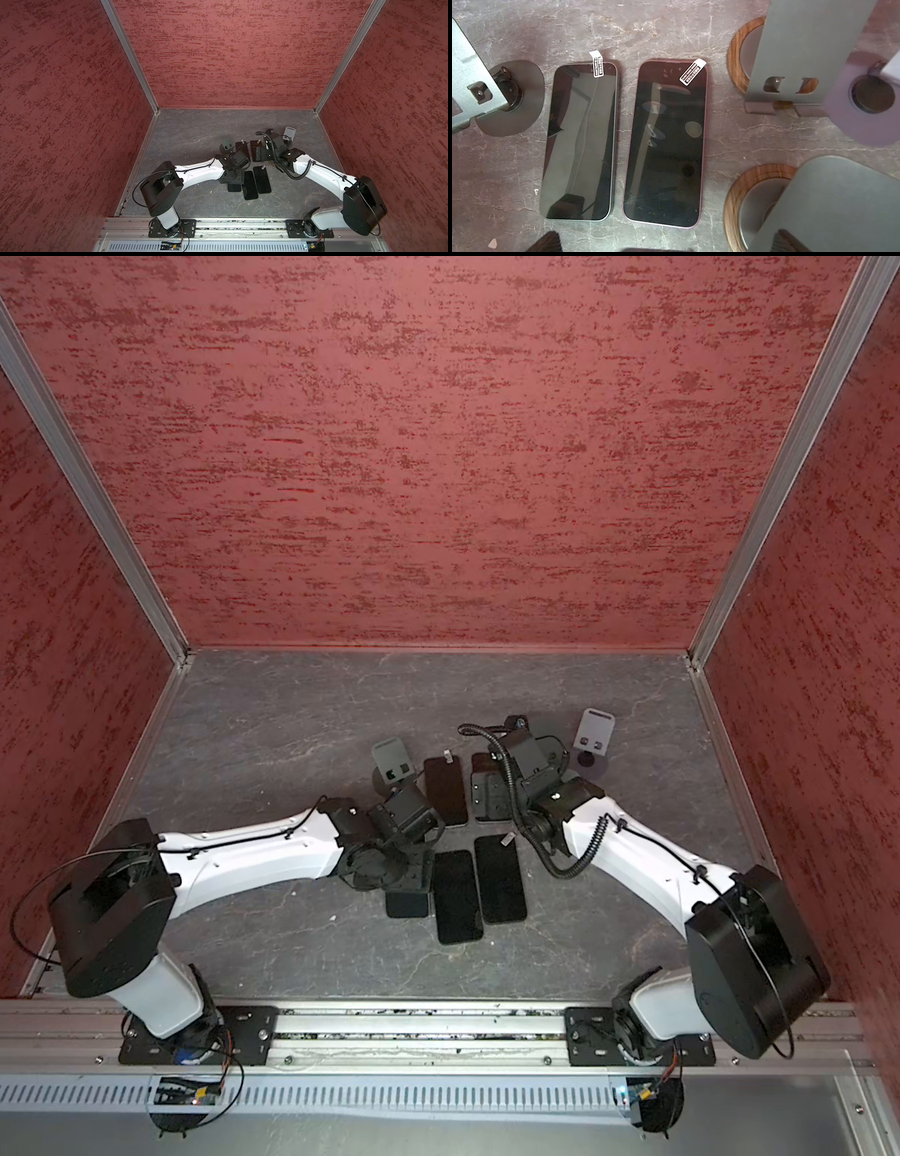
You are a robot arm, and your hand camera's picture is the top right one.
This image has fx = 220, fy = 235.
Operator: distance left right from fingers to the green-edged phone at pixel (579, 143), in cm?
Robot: 8.1cm to the left
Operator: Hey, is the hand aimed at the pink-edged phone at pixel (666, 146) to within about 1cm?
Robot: no
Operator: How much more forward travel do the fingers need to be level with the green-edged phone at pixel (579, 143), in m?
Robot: about 0.126m
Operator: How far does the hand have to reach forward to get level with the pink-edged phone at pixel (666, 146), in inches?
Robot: about 4.4in
